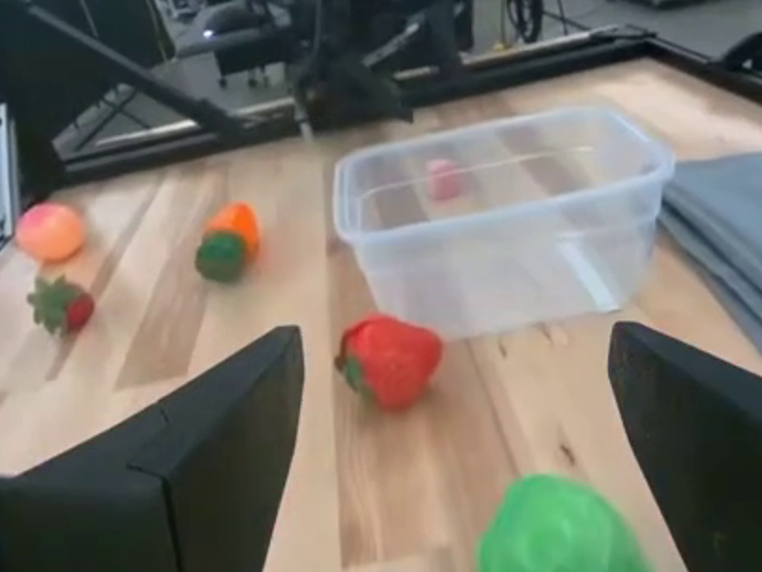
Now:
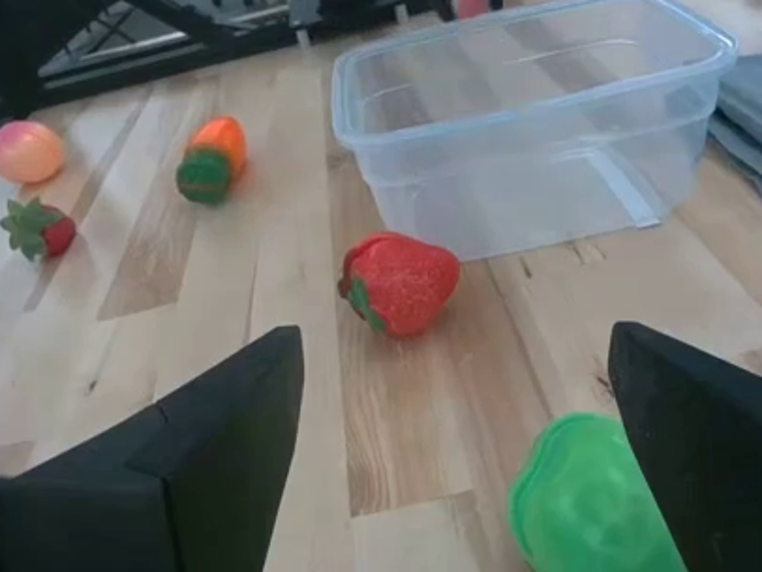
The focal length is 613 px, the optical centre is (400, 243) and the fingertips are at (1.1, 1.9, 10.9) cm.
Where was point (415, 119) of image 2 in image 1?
[408, 215]
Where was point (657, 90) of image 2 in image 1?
[614, 196]
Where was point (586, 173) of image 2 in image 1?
[558, 264]
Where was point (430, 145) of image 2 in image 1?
[421, 239]
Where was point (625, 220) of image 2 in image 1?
[590, 306]
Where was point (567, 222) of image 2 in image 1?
[540, 306]
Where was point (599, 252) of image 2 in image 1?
[566, 334]
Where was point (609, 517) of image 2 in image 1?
[557, 558]
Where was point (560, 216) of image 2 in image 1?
[533, 301]
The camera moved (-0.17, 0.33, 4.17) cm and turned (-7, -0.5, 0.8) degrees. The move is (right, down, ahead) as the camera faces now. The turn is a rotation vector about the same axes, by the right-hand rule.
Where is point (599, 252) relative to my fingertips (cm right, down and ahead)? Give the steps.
In image 1: (566, 334)
Lens distortion: small
With the camera's turn undone = (566, 334) rotated by (7, 0.5, -0.8) degrees = (571, 256)
Disparity in x = 571 - 599 = -28 px
Pixels from centre = 571 - 400 = 171 px
Depth = (focal length * move right - pixels from centre * move ahead) / disparity = (613 * (-0.17) - 171 * 4.17) / (-28) = (-104.21 - 713.07) / (-28) = -817.28 / (-28) = 29.2 cm
Right of the camera = (x - centre x) * depth / focal length = (599 - 400) * 29.2 / 613 = 9.5 cm
Down from the camera = (y - centre y) * depth / focal length = (252 - 243) * 29.2 / 613 = 0.4 cm
Offset = (right, down, depth) - fingertips = (9.5, 0.4, 29.2) - (1.1, 1.9, 10.9) = (8.4, -1.5, 18.3) cm
If I closed now, would that point be between the fingertips? no
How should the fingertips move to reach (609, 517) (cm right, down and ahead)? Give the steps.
In image 1: (557, 558)
Lens distortion: small
With the camera's turn undone = (557, 558) rotated by (7, 0.5, -0.8) degrees = (558, 467)
Disparity in x = 558 - 609 = -51 px
Pixels from centre = 558 - 400 = 158 px
Depth = (focal length * move right - pixels from centre * move ahead) / disparity = (613 * (-0.17) - 158 * 4.17) / (-51) = (-104.21 - 658.86) / (-51) = -763.07 / (-51) = 15.0 cm
Right of the camera = (x - centre x) * depth / focal length = (609 - 400) * 15.0 / 613 = 5.1 cm
Down from the camera = (y - centre y) * depth / focal length = (517 - 243) * 15.0 / 613 = 6.7 cm
Offset = (right, down, depth) - fingertips = (5.1, 6.7, 15.0) - (1.1, 1.9, 10.9) = (4.0, 4.8, 4.1) cm
If I closed now, would that point be between the fingertips? no
